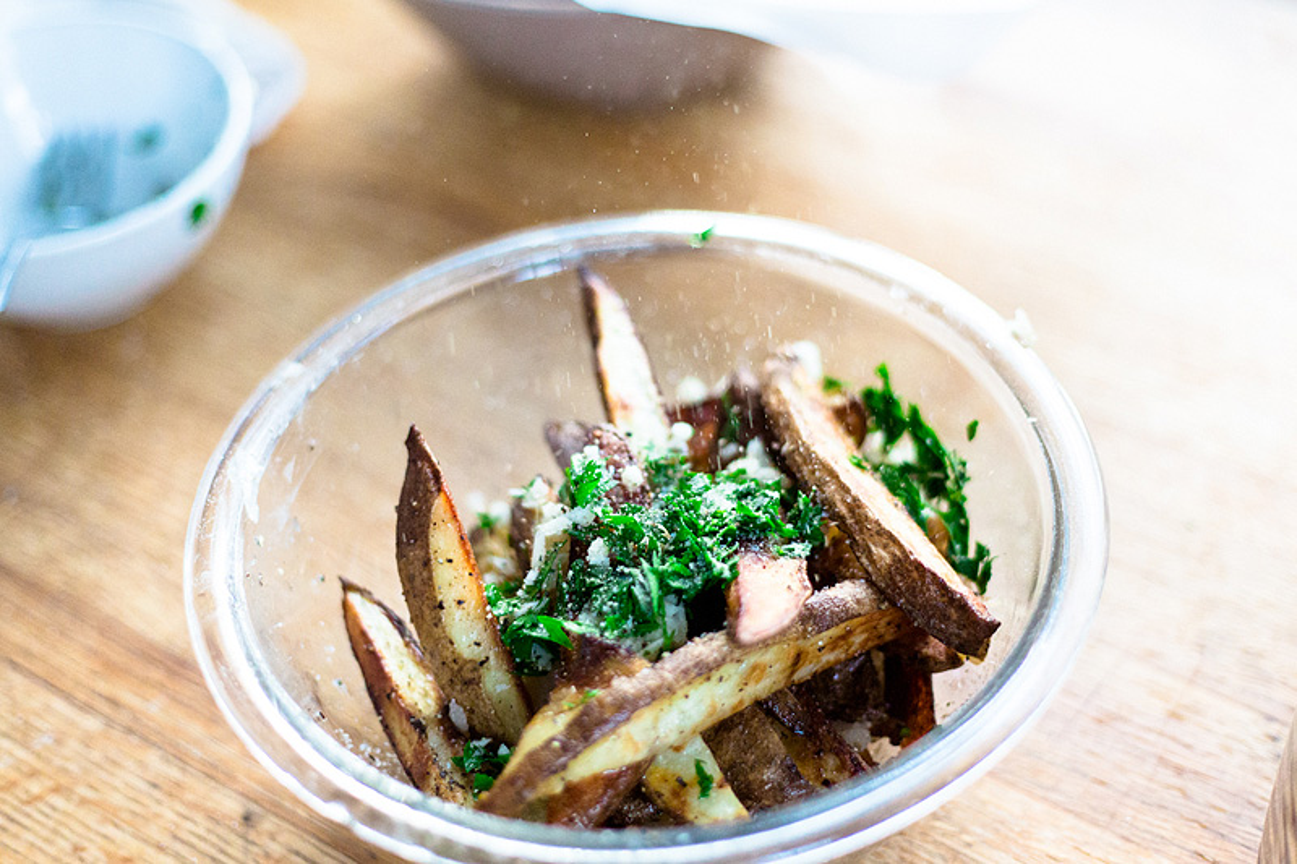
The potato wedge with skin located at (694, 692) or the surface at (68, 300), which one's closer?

potato wedge with skin located at (694, 692)

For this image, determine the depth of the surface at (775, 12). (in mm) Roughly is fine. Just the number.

453

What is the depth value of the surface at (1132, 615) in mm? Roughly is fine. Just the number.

440

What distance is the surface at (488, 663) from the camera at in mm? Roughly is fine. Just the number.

363

